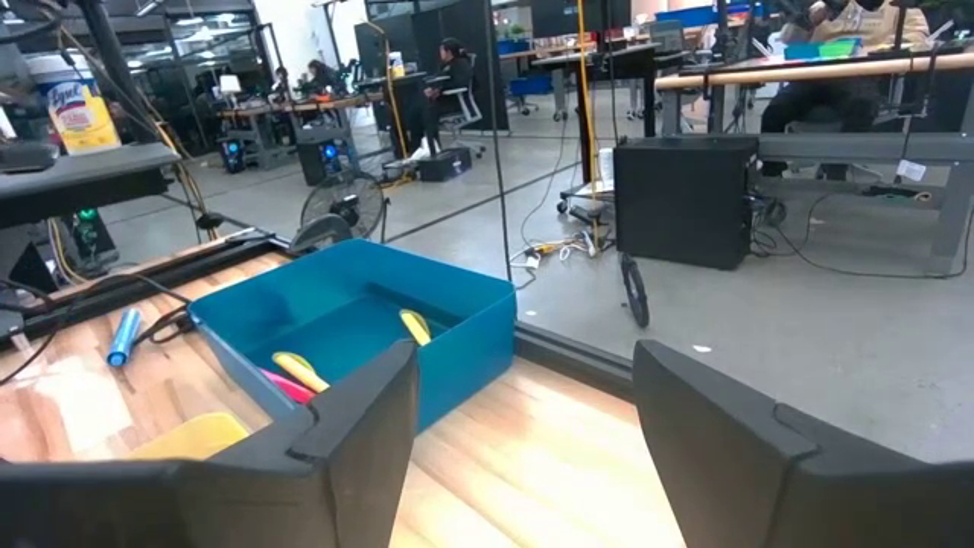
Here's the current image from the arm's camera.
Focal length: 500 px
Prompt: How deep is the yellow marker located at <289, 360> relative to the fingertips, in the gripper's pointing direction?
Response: In the pointing direction, the distance still to close between the jaws and the yellow marker located at <289, 360> is 28.1 centimetres.

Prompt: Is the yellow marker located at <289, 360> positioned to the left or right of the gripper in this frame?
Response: The side of the gripper that the yellow marker located at <289, 360> is on is the left.

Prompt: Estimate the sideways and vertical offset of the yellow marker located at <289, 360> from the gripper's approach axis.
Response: The sideways and vertical offset from the gripper's axis to the yellow marker located at <289, 360> is 17.9 centimetres left and 16.2 centimetres down.

